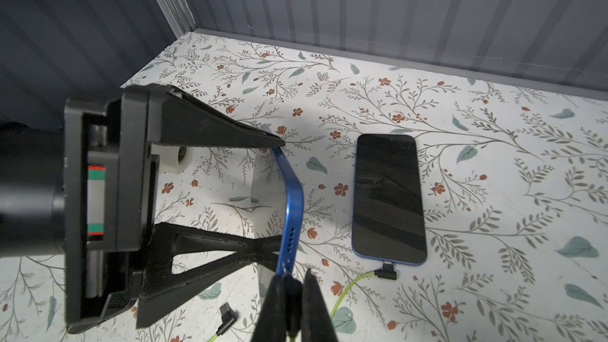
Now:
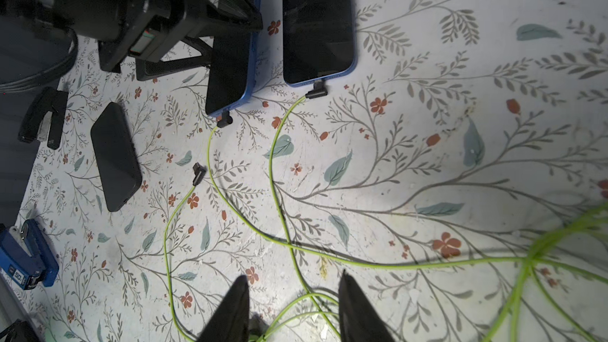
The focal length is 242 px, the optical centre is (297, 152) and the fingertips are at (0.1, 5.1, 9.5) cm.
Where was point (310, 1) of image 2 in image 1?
[382, 185]
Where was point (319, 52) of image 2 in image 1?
[390, 234]
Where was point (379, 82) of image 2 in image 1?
[448, 286]
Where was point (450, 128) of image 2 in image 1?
out of view
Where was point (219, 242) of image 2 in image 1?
out of view
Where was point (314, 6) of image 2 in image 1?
[386, 190]
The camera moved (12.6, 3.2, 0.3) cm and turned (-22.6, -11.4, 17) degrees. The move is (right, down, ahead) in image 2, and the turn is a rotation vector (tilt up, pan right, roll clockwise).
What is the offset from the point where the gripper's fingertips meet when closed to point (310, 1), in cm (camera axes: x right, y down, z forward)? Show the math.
Same point in image 1: (382, 185)
Lens distortion: small
Without the rotation = (382, 185) rotated by (22.6, 11.4, -17) degrees = (438, 48)
Parallax in x = 438 - 310 = 128 px
Pixels from centre = 438 - 297 = 141 px
Depth = (focal length * move right - pixels from centre * move ahead) / parallax = (242 * 12.6 - 141 * 0.3) / 128 = (3049.2 - 42.3) / 128 = 3006.9 / 128 = 23.5 cm
Right of the camera ≈ 1.4 cm
Down from the camera ≈ -13.7 cm
From the fingertips = (right, down, depth) - fingertips = (1.4, -13.7, 23.5) - (0.1, 5.1, 9.5) = (1.3, -18.8, 14.0) cm
Between the fingers? no
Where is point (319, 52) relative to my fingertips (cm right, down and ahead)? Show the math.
Same point in image 1: (390, 234)
Lens distortion: small
Without the rotation = (390, 234) rotated by (22.6, 11.4, -17) degrees = (454, 100)
Parallax in x = 454 - 319 = 135 px
Pixels from centre = 454 - 297 = 157 px
Depth = (focal length * move right - pixels from centre * move ahead) / parallax = (242 * 12.6 - 157 * 0.3) / 135 = (3049.2 - 47.1) / 135 = 3002.1 / 135 = 22.2 cm
Right of the camera ≈ 2.1 cm
Down from the camera ≈ -8.6 cm
From the fingertips = (right, down, depth) - fingertips = (2.1, -8.6, 22.2) - (0.1, 5.1, 9.5) = (2.0, -13.7, 12.7) cm
Between the fingers? no
